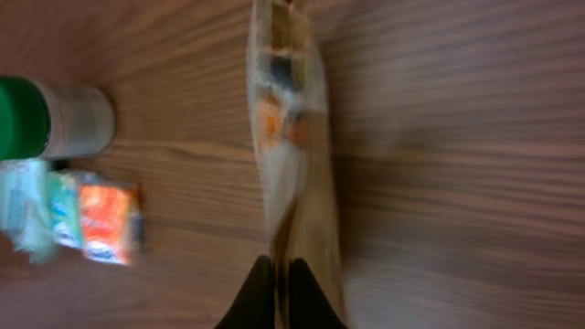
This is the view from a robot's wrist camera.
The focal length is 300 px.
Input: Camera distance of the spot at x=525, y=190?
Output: 6.9in
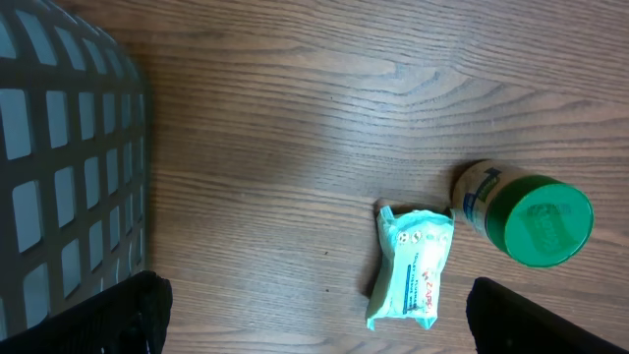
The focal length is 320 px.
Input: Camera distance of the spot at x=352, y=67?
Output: 10.7in
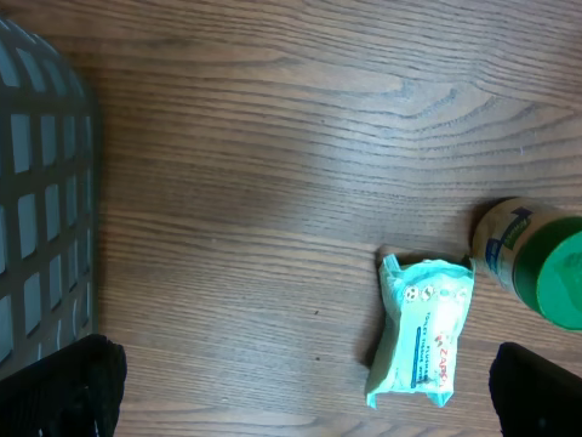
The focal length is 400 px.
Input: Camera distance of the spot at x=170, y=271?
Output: 12.0in
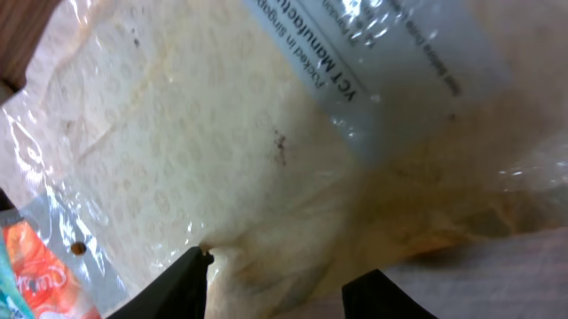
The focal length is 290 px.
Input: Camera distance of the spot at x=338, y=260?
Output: 3.8in
